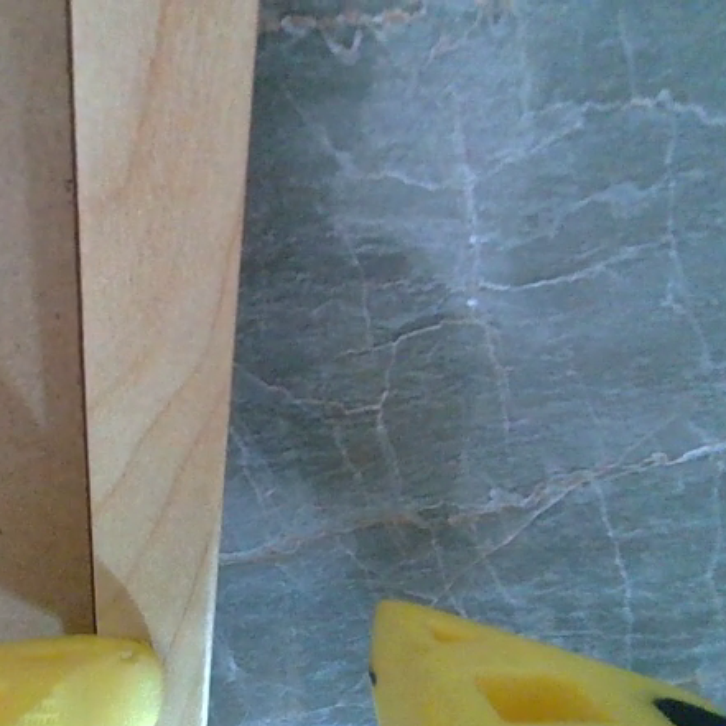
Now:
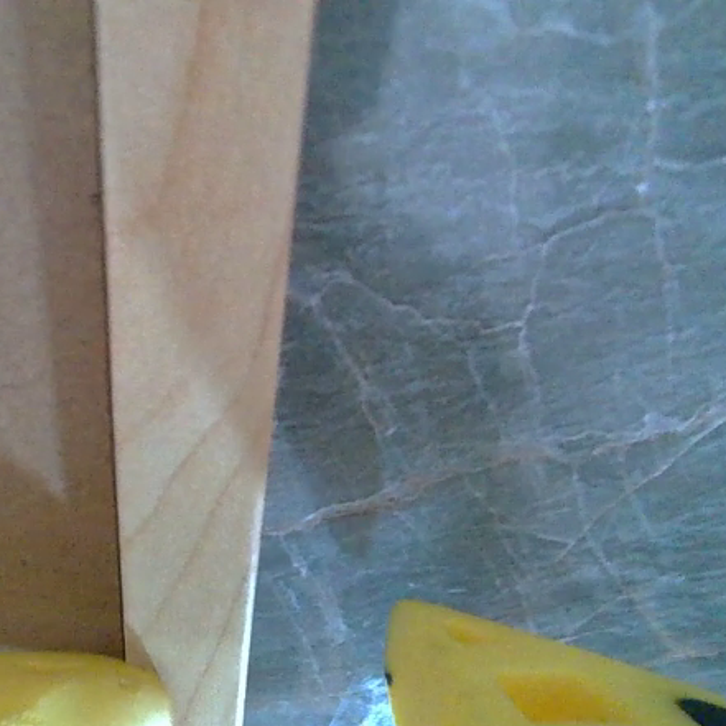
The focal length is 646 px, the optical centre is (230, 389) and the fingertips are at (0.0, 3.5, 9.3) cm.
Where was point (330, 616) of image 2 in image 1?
[221, 655]
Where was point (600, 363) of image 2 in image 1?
[448, 443]
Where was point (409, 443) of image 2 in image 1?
[286, 503]
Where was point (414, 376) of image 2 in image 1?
[288, 446]
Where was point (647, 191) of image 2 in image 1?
[476, 305]
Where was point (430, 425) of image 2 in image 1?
[304, 489]
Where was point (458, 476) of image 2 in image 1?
[330, 535]
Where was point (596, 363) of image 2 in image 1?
[445, 443]
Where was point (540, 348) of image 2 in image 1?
[396, 428]
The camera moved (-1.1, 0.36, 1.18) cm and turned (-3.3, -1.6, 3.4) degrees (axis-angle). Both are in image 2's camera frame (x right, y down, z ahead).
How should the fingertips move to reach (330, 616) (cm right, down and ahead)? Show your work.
In image 1: (221, 655)
Lens distortion: small
Without the rotation = (221, 655) rotated by (3.3, 1.6, -3.4) degrees = (253, 612)
Shift in x = 253 - 330 = -77 px
Pixels from centre = 253 - 230 = 23 px
Depth = (focal length * move right - pixels from centre * move ahead) / shift = (646 * (-1.1) - 23 * 1.18) / (-77) = (-710.6 - 27.14) / (-77) = -737.74 / (-77) = 9.6 cm
Right of the camera = (x - centre x) * depth / focal length = (330 - 230) * 9.6 / 646 = 1.5 cm
Down from the camera = (y - centre y) * depth / focal length = (616 - 389) * 9.6 / 646 = 3.4 cm
Offset = (right, down, depth) - fingertips = (1.5, 3.4, 9.6) - (0.0, 3.5, 9.3) = (1.5, -0.1, 0.3) cm
Is that point where the fingertips would close? yes
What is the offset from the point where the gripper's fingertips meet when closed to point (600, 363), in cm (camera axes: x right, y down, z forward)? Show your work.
In image 1: (448, 443)
Lens distortion: small
Without the rotation = (448, 443) rotated by (3.3, 1.6, -3.4) degrees = (469, 392)
Shift in x = 469 - 600 = -131 px
Pixels from centre = 469 - 230 = 239 px
Depth = (focal length * move right - pixels from centre * move ahead) / shift = (646 * (-1.1) - 239 * 1.18) / (-131) = (-710.6 - 282.02) / (-131) = -992.62 / (-131) = 7.6 cm
Right of the camera = (x - centre x) * depth / focal length = (600 - 230) * 7.6 / 646 = 4.4 cm
Down from the camera = (y - centre y) * depth / focal length = (363 - 389) * 7.6 / 646 = -0.3 cm
Offset = (right, down, depth) - fingertips = (4.4, -0.3, 7.6) - (0.0, 3.5, 9.3) = (4.4, -3.8, -1.7) cm
Is that point where the fingertips would close? no
